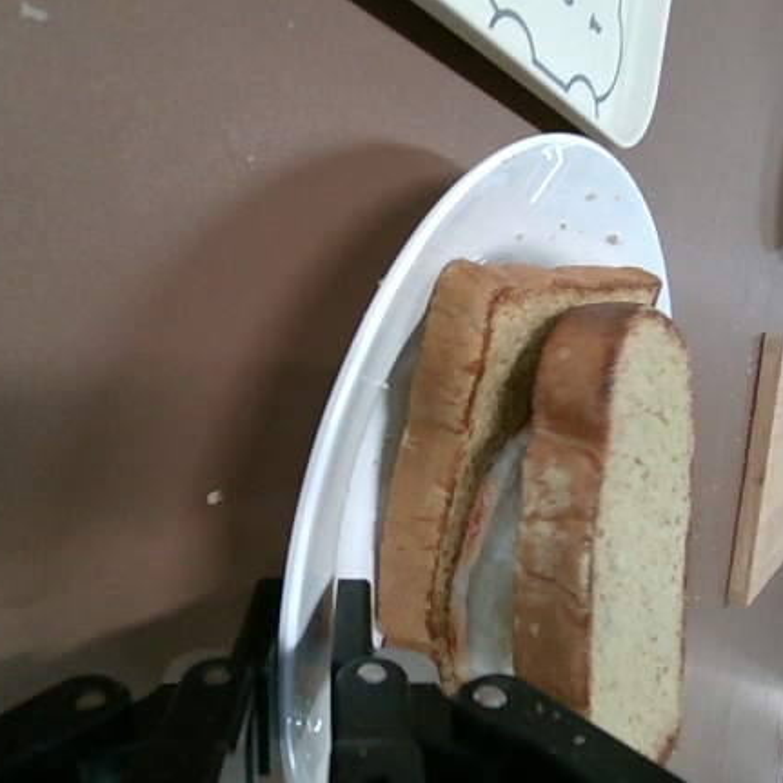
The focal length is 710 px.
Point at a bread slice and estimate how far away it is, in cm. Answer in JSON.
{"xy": [491, 315], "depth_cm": 16.3}
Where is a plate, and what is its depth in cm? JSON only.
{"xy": [553, 200], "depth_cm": 20.5}
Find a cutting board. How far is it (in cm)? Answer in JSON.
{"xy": [778, 438], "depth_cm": 62.0}
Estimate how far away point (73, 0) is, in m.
0.12
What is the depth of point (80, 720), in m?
0.10
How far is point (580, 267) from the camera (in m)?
0.21
